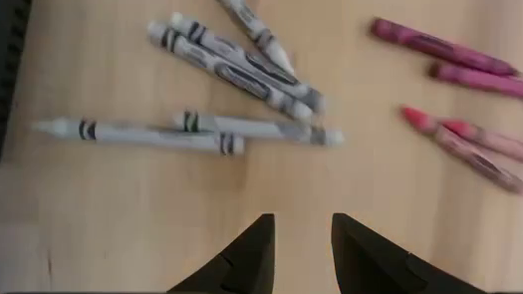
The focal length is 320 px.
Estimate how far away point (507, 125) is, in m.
0.184
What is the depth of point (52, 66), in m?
0.139
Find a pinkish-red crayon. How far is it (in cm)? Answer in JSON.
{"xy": [453, 144], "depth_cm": 17.5}
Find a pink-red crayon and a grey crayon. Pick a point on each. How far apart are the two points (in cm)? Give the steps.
Pink-red crayon: pixel (395, 33), depth ≈ 16.1 cm
Grey crayon: pixel (270, 74), depth ≈ 15.1 cm
Gap across the image ≈ 6.7 cm
Depth gap = 16.1 − 15.1 = 1.0 cm
Distance = √(gap across the image² + depth gap²) = √(6.7² + 1.0²) = 6.8 cm
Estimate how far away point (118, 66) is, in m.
0.144
